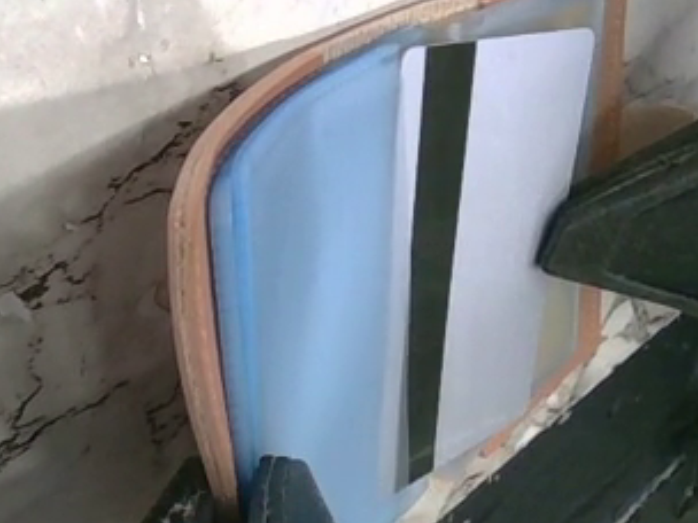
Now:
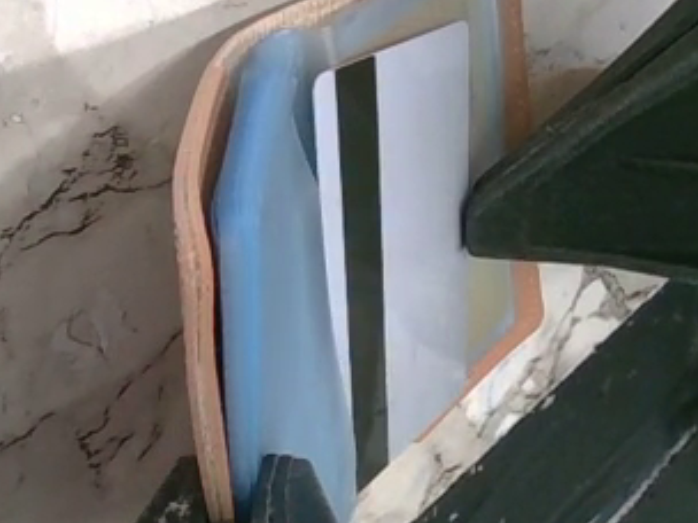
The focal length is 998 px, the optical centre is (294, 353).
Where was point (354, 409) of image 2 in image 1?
[408, 411]
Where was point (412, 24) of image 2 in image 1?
[527, 17]
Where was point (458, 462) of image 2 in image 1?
[480, 470]
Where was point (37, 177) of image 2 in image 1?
[153, 127]
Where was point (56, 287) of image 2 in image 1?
[152, 248]
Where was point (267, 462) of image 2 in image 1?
on the gripper
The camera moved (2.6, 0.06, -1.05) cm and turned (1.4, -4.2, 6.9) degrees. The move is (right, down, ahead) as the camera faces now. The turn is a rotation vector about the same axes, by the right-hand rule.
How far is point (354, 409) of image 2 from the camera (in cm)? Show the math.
In image 1: (408, 411)
Lens distortion: small
With the camera's turn undone = (408, 411) rotated by (-1.4, 4.2, -6.9) degrees = (491, 418)
Parallax in x = 491 - 354 = 137 px
Pixels from centre = 491 - 294 = 197 px
Depth = (focal length * move right - pixels from centre * move ahead) / parallax = (998 * 2.6 - 197 * (-1.05)) / 137 = (2594.8 - (-206.85)) / 137 = 2801.65 / 137 = 20.4 cm
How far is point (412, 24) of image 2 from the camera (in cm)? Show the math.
In image 1: (527, 17)
Lens distortion: small
With the camera's turn undone = (527, 17) rotated by (-1.4, 4.2, -6.9) degrees = (562, 8)
Parallax in x = 562 - 412 = 150 px
Pixels from centre = 562 - 294 = 268 px
Depth = (focal length * move right - pixels from centre * move ahead) / parallax = (998 * 2.6 - 268 * (-1.05)) / 150 = (2594.8 - (-281.4)) / 150 = 2876.2 / 150 = 19.2 cm
